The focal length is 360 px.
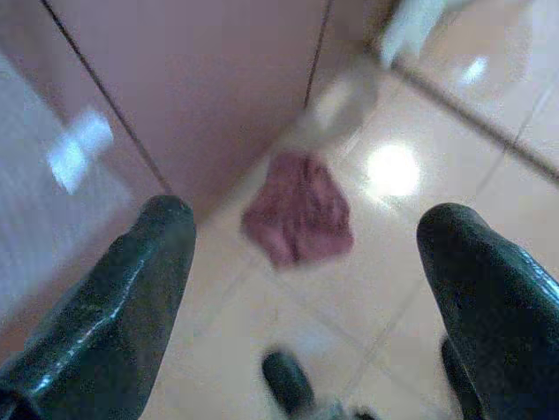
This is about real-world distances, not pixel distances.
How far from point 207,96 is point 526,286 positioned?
398 millimetres

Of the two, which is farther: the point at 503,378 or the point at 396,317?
the point at 396,317

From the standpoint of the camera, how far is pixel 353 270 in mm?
743

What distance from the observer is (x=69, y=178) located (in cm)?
30.2

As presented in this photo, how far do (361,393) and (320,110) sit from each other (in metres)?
0.614

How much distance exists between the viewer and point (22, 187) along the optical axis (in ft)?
0.872

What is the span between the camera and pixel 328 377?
0.683m

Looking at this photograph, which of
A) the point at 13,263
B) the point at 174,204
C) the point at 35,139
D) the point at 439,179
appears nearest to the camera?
the point at 174,204

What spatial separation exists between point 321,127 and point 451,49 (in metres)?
0.400

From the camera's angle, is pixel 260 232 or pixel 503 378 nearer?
pixel 503 378

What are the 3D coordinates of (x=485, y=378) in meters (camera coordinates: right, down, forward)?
(0.042, 0.034, 0.072)

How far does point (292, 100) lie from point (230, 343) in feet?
1.622

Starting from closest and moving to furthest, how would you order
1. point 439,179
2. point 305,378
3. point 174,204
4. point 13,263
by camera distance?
point 174,204
point 13,263
point 305,378
point 439,179

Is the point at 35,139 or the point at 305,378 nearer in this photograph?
the point at 35,139

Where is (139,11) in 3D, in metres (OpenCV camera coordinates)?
(-0.100, -0.141, 0.252)

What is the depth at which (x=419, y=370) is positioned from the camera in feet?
2.265

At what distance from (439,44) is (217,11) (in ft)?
2.524

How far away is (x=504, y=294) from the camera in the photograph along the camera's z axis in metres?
0.066

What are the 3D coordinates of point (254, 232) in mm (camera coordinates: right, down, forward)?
(-53, 47, 751)

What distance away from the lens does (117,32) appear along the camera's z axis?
0.815ft

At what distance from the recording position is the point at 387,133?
0.842 metres

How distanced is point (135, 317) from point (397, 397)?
2.435 ft

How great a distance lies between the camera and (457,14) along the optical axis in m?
0.912
